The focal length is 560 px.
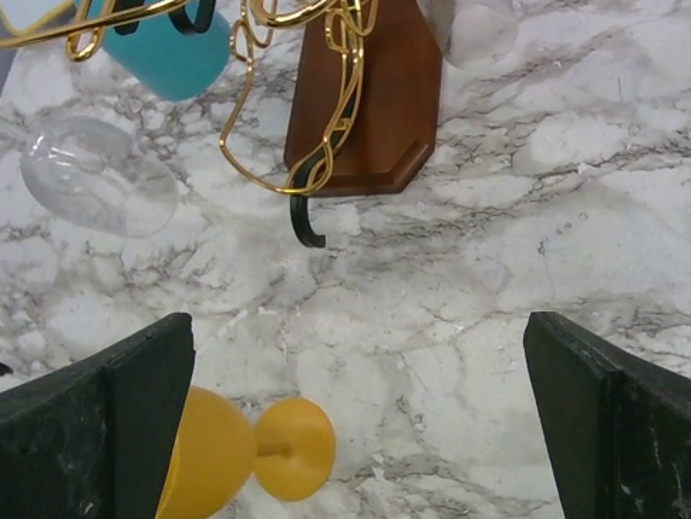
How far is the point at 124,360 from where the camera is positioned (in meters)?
0.11

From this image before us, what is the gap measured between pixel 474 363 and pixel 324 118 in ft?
0.79

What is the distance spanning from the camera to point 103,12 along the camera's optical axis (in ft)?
0.76

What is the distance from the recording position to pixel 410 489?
383 mm

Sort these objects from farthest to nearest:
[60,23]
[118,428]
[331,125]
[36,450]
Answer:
[60,23] > [331,125] > [118,428] > [36,450]

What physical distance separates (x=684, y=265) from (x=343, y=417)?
25.8 centimetres

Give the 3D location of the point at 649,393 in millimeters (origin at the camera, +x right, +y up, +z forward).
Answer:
(48, -21, 85)

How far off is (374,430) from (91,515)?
324mm

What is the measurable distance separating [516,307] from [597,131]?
0.14 m

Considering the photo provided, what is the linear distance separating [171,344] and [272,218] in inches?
14.50

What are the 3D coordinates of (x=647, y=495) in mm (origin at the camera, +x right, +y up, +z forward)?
(46, -36, 82)

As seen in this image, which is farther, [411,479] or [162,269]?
[162,269]

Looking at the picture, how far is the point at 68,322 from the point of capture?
57.6cm

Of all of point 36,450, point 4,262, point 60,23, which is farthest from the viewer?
point 60,23

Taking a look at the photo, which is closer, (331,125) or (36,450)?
(36,450)

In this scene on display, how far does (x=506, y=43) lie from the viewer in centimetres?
43.3

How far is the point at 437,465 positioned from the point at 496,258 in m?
0.15

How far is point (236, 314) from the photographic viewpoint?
0.49 metres

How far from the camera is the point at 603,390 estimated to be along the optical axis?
0.10 meters

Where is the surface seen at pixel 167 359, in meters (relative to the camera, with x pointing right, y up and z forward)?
(-0.041, -0.023, 0.133)

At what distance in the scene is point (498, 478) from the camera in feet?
1.18

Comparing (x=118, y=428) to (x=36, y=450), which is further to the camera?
(x=118, y=428)

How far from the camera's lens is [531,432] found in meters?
0.36
